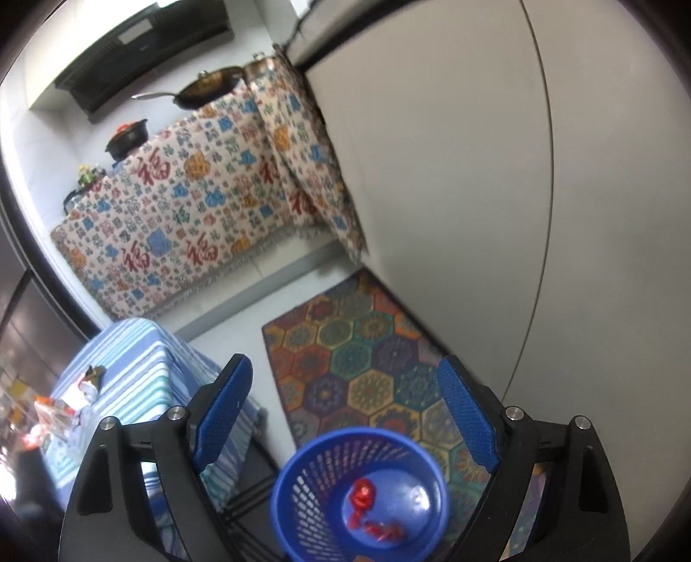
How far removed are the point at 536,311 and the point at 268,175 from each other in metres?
0.886

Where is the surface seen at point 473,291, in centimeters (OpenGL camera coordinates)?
(20.6, -0.9, -38.3)

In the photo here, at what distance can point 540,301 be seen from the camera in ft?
0.813

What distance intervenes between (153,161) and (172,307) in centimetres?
59.9

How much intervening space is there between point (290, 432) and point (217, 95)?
1270mm

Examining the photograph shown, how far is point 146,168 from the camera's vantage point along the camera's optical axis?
2.137 ft

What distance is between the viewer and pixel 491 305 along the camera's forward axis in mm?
352

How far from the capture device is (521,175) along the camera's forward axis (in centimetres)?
19.6

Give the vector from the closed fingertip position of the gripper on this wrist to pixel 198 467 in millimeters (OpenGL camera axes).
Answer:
(-42, -15, 76)

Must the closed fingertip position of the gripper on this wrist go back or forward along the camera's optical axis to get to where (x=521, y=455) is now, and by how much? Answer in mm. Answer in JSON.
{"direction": "back", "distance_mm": 80}

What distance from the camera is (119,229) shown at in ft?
2.286

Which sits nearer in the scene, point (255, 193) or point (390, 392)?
point (390, 392)

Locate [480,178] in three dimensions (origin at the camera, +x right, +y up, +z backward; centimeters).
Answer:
(15.4, 11.9, -25.2)

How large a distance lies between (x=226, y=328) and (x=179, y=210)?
0.541 m

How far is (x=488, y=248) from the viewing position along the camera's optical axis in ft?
0.991

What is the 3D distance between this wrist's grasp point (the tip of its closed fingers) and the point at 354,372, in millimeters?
647

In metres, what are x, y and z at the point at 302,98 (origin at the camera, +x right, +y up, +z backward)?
(-0.094, 0.440, -0.509)

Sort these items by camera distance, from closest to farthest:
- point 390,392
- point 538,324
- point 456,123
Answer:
point 456,123 < point 538,324 < point 390,392

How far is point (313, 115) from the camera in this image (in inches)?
21.29

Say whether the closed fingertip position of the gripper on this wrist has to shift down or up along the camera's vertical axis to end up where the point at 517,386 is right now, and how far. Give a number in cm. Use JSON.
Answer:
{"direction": "down", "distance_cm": 13.7}

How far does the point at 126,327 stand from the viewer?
0.429m

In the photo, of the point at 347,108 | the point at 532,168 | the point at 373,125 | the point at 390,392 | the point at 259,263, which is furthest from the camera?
the point at 259,263

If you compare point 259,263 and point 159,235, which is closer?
point 159,235

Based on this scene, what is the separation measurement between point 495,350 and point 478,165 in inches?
12.12

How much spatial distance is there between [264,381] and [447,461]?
59.8 cm

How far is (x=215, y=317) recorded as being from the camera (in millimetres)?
1083

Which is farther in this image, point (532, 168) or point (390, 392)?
point (390, 392)
